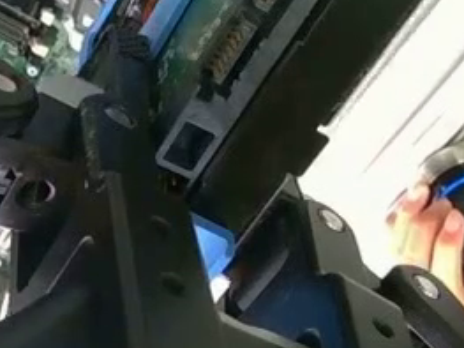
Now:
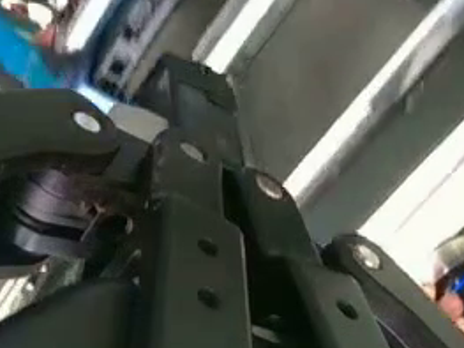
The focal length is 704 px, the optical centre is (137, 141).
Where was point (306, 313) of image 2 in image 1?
on the gripper
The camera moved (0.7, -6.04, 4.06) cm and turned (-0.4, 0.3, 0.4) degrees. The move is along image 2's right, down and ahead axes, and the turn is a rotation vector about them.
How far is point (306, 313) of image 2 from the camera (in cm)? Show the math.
In image 1: it moves with the camera, so can't triangulate
Depth by eye ~ 9.2 cm
